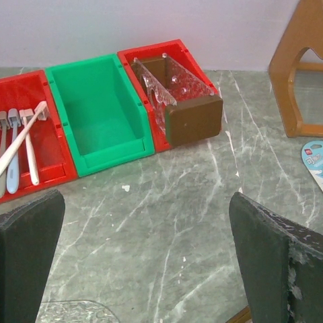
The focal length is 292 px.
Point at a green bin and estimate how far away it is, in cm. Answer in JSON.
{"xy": [102, 114], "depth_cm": 51.3}
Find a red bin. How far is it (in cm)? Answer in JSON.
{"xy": [155, 50], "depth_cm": 50.0}
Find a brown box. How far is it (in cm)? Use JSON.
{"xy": [189, 111], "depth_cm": 37.4}
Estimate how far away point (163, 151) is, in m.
0.484
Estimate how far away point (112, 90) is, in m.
0.531
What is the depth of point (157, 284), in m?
0.375
